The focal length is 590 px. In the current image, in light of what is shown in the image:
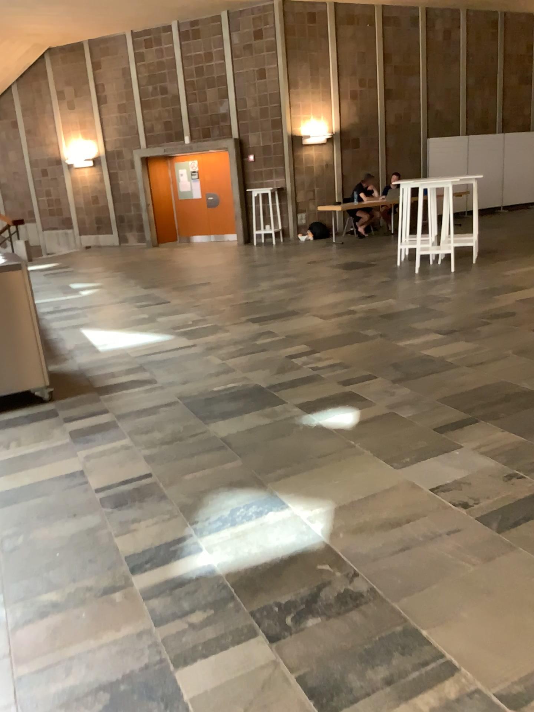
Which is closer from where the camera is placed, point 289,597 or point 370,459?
point 289,597

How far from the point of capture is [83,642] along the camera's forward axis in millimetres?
1993

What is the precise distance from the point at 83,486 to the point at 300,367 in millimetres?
2021

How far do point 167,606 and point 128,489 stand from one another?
93 cm

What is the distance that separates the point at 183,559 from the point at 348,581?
2.18 ft

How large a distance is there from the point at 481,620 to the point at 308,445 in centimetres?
148

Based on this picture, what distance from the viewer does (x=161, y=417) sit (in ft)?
12.6

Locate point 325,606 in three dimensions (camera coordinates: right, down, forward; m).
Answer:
(0.21, 0.90, 2.06)

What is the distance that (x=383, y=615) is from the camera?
1997 mm

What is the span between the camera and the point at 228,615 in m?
2.06

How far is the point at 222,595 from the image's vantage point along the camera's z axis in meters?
2.15

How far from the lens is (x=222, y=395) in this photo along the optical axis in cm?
414

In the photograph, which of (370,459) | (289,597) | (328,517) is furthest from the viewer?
(370,459)

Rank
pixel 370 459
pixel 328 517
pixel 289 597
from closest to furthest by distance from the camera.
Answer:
pixel 289 597
pixel 328 517
pixel 370 459

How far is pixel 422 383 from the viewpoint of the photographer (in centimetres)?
401

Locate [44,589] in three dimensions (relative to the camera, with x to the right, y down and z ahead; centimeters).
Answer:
(-85, 93, 227)

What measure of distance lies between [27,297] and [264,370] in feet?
5.85

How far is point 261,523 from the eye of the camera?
8.48 ft

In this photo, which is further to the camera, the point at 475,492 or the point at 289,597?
the point at 475,492

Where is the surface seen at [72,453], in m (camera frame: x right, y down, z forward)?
(-1.12, 0.61, 3.43)

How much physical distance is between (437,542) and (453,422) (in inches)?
45.6

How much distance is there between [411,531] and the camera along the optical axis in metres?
2.43
